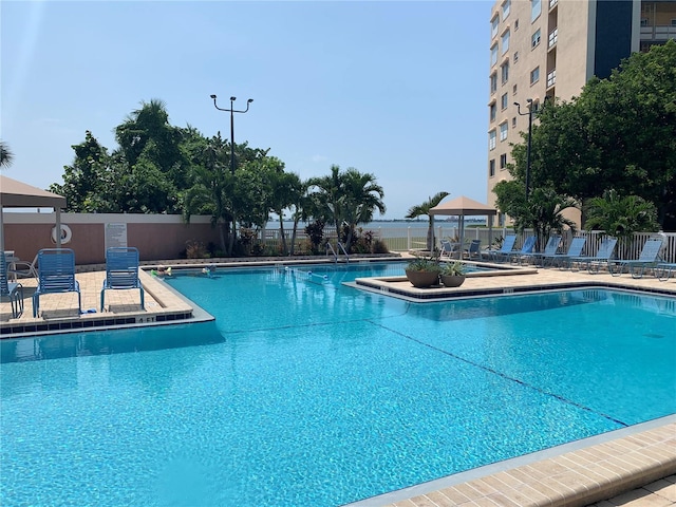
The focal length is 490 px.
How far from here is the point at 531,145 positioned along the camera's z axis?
72.1 ft

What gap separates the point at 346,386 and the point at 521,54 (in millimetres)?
33385

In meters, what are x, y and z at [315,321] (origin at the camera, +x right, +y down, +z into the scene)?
(-0.43, 1.29, 9.20)

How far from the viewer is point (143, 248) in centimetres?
1888

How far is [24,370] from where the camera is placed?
6.04 metres

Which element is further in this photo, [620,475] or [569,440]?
[569,440]

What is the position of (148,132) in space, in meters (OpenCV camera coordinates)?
(-11.32, -7.22, 29.06)

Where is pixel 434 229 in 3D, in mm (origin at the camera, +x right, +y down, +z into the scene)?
(4798, -1180, 24156)

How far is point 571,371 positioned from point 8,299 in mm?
10099

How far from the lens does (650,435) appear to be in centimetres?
370

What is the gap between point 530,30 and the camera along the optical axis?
31.4 metres

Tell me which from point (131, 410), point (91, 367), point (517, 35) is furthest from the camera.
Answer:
point (517, 35)

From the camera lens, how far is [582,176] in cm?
2044

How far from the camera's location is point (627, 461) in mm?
3221

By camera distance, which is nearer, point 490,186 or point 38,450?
point 38,450

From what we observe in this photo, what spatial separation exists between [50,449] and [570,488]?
12.7ft

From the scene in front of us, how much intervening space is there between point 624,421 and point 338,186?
17.4 meters

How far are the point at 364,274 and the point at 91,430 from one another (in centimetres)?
1306

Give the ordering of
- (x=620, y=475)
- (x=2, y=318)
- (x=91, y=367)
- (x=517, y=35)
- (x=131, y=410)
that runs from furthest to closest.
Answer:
(x=517, y=35)
(x=2, y=318)
(x=91, y=367)
(x=131, y=410)
(x=620, y=475)

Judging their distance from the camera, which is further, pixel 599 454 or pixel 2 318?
pixel 2 318

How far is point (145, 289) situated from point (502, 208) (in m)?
14.9

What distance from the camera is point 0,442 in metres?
4.07

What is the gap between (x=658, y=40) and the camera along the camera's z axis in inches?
1064
